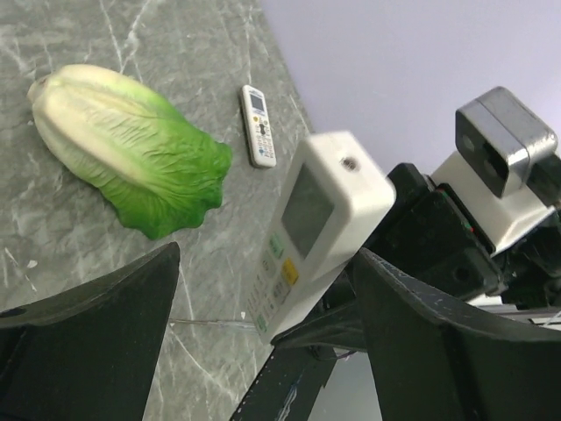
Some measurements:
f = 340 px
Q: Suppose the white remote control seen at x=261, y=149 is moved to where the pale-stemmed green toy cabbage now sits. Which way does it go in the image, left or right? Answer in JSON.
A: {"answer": "left"}
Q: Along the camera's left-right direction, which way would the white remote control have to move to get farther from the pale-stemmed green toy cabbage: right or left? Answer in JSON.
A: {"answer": "right"}
